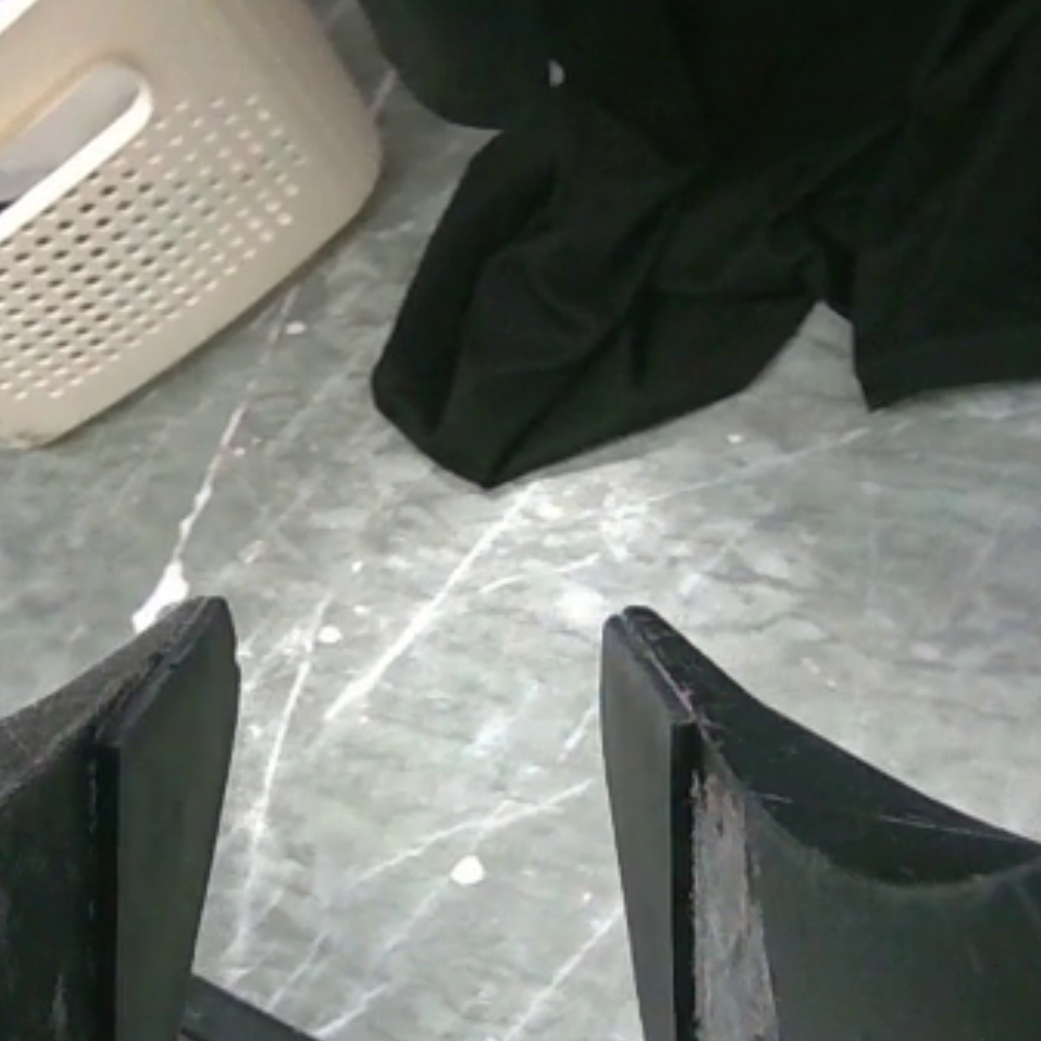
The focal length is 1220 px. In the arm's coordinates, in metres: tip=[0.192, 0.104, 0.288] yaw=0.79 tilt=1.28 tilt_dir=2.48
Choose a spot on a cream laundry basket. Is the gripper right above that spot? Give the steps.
Cream laundry basket: at (239, 159)
Going straight down, the gripper lands at: (764, 829)
Gap right in the picture ~ -0.166 m
Gap up in the picture ~ 0.245 m
Picture right, in the arm's axes = (cos(yaw), sin(yaw)) = (cos(0.79), sin(0.79)) = (0.704, 0.710)
Picture up, in the arm's axes = (-sin(yaw), cos(yaw)) = (-0.710, 0.704)
Move = gap right * picture right + gap up * picture up = -0.166 * (0.704, 0.710) + 0.245 * (-0.710, 0.704) = (-0.291, 0.055) m
Goal = tip + move = (0.192, 0.104) + (-0.291, 0.055) = (-0.099, 0.159) m
Distance to move = sqrt((-0.291)**2 + 0.055**2) = 0.296 m
Lined up (within 0.02 m)? 0.296 >= 0.02, so no
